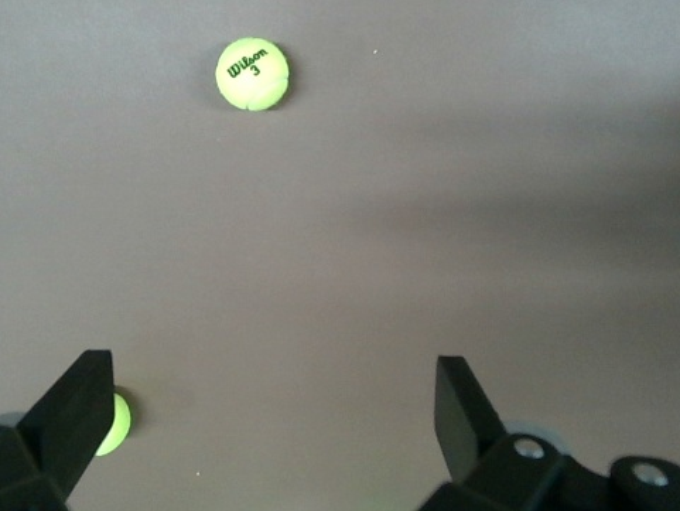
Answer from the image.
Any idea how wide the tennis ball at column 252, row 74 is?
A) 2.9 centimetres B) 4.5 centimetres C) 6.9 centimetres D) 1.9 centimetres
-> C
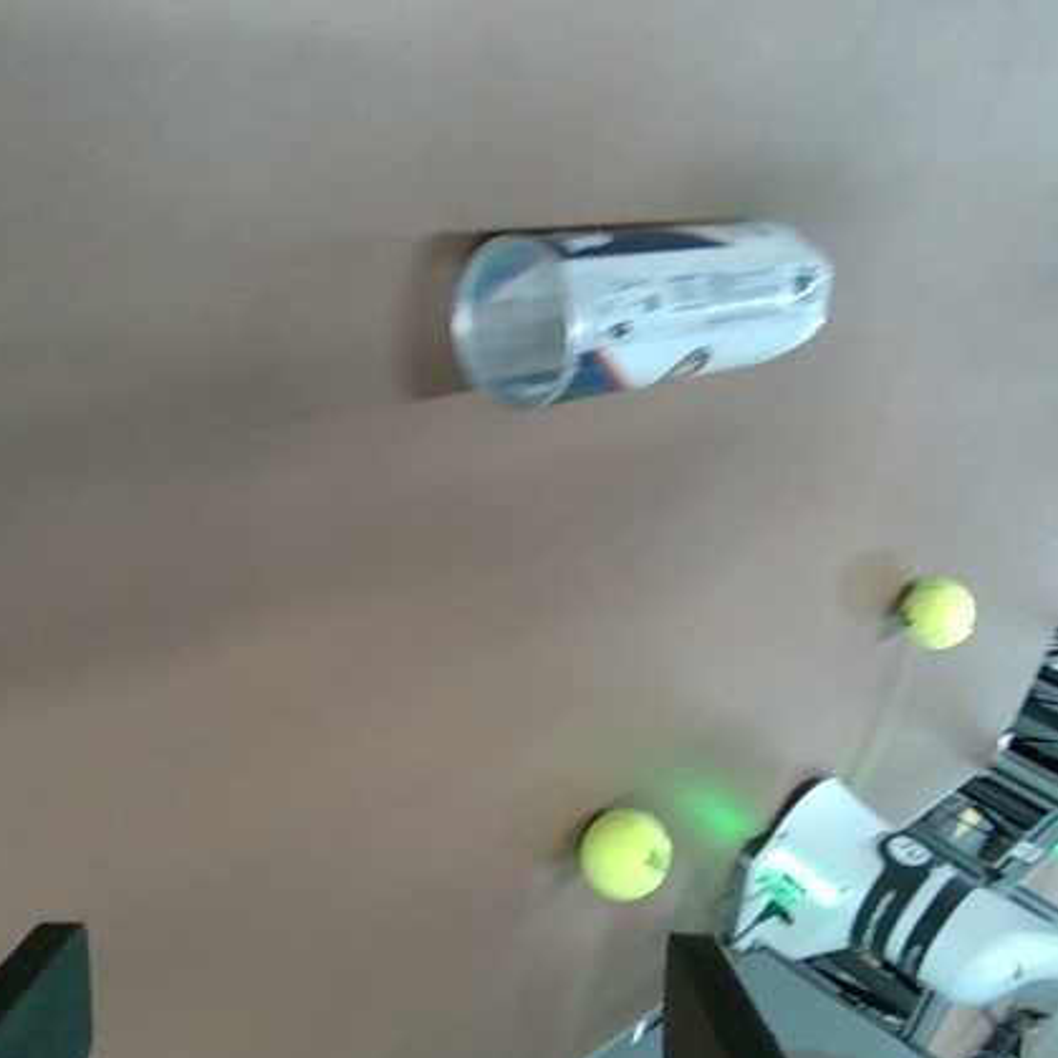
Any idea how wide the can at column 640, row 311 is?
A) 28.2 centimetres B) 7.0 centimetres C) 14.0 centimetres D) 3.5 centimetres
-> B
